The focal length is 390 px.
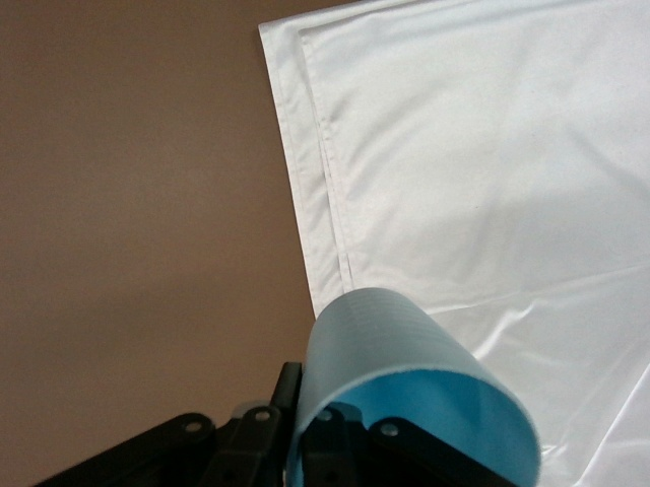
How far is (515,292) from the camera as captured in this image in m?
0.487

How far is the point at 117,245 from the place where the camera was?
18.72 inches

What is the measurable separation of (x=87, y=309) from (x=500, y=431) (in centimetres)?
50.6

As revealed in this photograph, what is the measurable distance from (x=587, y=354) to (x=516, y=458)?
0.464 m

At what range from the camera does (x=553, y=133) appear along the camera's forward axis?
0.449m

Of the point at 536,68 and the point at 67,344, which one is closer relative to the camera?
the point at 536,68

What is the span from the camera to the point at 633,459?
21.04 inches

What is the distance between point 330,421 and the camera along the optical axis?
11.6 cm

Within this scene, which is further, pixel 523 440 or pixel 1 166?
pixel 1 166

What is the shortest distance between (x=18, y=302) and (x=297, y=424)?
1.735ft

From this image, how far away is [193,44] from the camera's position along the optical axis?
0.430m

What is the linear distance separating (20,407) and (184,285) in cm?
28.4

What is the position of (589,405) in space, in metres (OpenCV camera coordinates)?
(0.348, 0.210, 0.519)

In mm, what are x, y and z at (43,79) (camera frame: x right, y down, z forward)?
(-319, -189, 437)

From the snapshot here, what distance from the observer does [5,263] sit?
0.479m

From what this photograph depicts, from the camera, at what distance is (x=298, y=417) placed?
0.121 meters

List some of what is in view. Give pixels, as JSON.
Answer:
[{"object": "blue cup", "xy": [406, 376]}]

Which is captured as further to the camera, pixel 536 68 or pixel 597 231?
pixel 597 231
